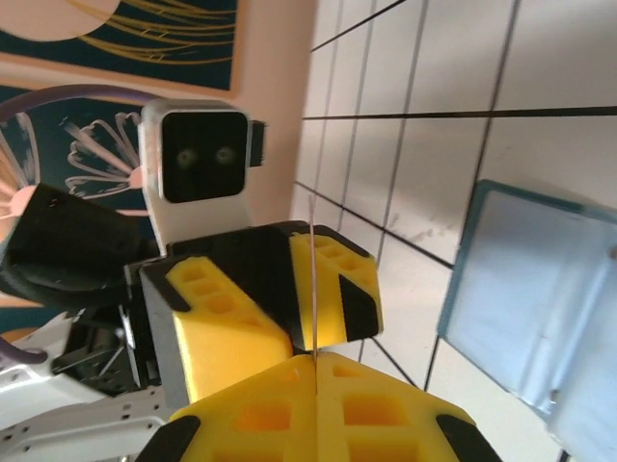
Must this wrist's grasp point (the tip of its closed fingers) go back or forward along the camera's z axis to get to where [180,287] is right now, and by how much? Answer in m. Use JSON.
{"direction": "forward", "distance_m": 0.041}

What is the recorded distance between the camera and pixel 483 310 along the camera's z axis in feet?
0.703

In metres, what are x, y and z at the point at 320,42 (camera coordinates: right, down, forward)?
(0.018, -0.273, 0.537)

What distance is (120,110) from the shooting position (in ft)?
1.935

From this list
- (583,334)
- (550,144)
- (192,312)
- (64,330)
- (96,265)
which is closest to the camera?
(192,312)

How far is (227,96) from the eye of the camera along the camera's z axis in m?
0.628

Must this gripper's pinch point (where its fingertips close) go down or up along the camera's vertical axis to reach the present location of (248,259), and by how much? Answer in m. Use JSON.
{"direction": "up", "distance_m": 0.022}

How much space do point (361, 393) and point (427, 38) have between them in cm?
30.1

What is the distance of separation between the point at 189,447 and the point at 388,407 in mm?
35

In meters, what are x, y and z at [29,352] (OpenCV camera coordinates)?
(-0.205, 0.087, 0.277)

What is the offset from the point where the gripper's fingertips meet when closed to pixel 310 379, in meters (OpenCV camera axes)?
(-0.002, -0.006, -0.018)

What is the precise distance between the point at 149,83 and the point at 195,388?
0.591 m

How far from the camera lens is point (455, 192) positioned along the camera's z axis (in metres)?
0.257

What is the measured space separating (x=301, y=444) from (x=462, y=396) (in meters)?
0.221

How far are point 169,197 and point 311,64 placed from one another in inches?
18.50

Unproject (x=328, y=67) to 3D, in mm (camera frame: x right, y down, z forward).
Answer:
(27, -222, 502)

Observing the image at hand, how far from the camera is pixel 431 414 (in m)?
0.062

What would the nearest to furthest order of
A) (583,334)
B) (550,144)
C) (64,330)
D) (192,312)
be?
(192,312), (583,334), (550,144), (64,330)

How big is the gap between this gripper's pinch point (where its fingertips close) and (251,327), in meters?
0.032

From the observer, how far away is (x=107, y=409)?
0.381 metres

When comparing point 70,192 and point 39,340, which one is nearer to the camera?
point 39,340

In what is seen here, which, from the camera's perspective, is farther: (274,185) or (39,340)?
(274,185)

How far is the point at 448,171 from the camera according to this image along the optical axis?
0.867 ft

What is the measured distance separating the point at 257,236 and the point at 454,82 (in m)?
0.180

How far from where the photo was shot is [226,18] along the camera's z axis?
597 millimetres

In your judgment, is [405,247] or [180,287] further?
[405,247]

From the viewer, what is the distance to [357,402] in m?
0.070
